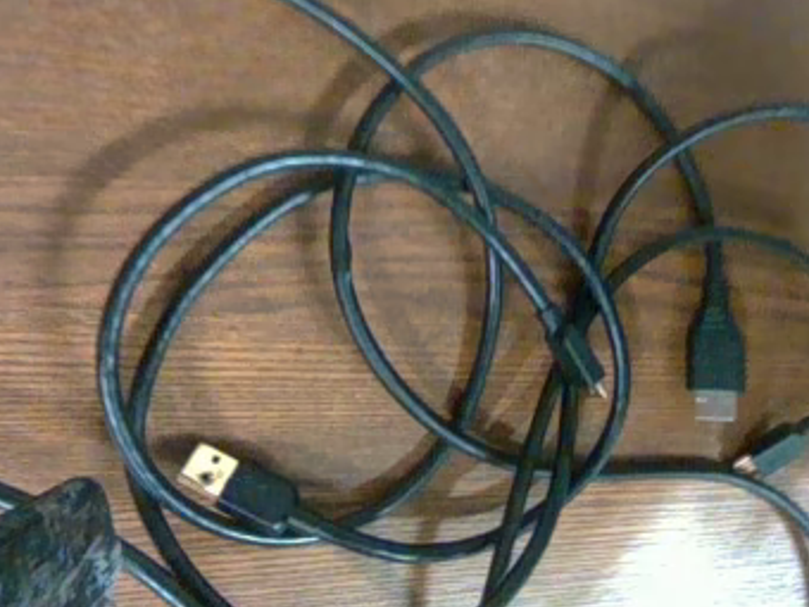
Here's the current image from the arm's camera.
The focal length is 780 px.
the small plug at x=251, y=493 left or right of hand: left
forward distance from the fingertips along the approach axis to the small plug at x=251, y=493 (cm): 9.4
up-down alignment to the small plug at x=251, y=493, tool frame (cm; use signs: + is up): -8.3
